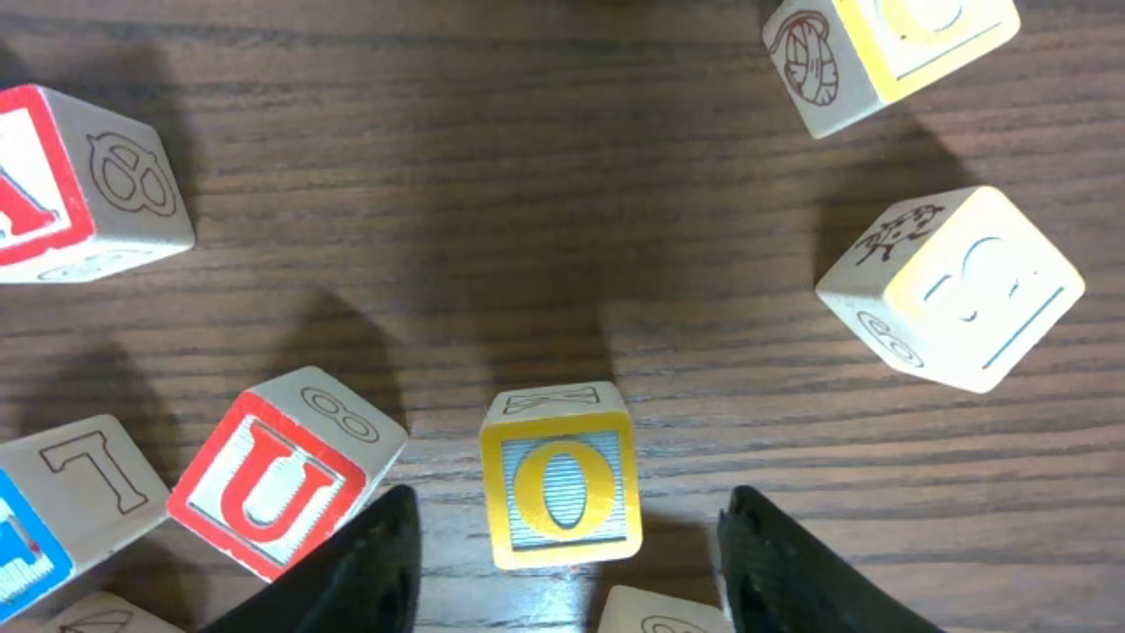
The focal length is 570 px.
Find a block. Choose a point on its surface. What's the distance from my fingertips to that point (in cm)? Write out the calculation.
Where the fingertips would meet: pixel (561, 519), depth ≈ 9.5 cm
Block: pixel (951, 287), depth ≈ 10.9 cm
Ahead = object depth - fingertip depth = 10.9 - 9.5 = 1.4 cm
Right of the fingertips ≈ 7.5 cm
Down from the fingertips ≈ -3.9 cm
Straight-line distance = sqrt(ahead^2 + right^2 + down^2) = sqrt(1.4^2 + 7.5^2 + (-3.9)^2) = 8.6 cm
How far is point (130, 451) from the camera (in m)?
0.14
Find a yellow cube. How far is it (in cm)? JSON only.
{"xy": [862, 51], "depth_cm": 10.5}
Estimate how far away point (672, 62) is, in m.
0.13
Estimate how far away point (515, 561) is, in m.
0.11
